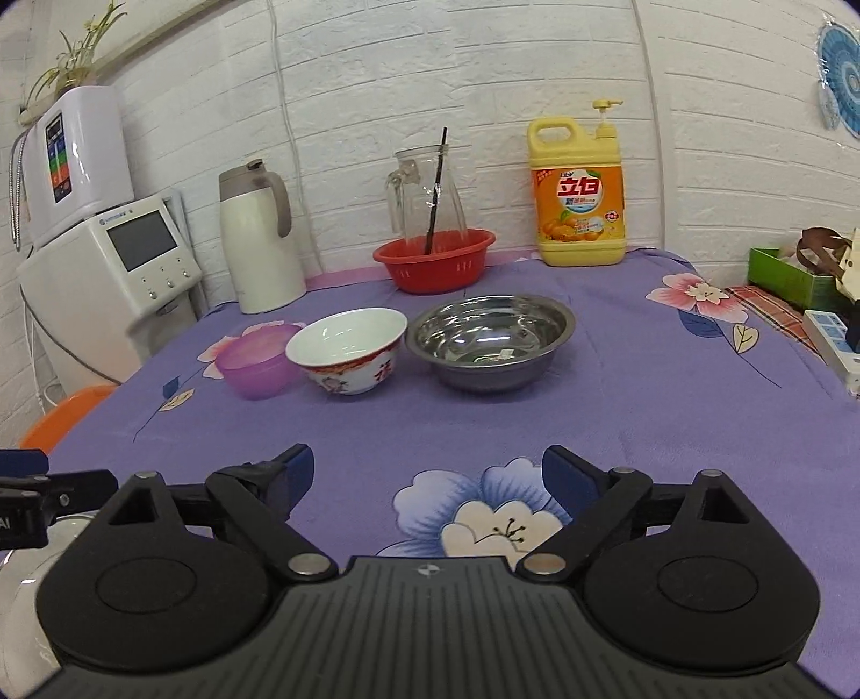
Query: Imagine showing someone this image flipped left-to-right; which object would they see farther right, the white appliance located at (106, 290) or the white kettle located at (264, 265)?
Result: the white appliance
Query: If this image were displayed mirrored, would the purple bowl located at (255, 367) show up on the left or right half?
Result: right
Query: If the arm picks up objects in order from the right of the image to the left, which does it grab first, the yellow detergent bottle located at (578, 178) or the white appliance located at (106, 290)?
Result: the yellow detergent bottle
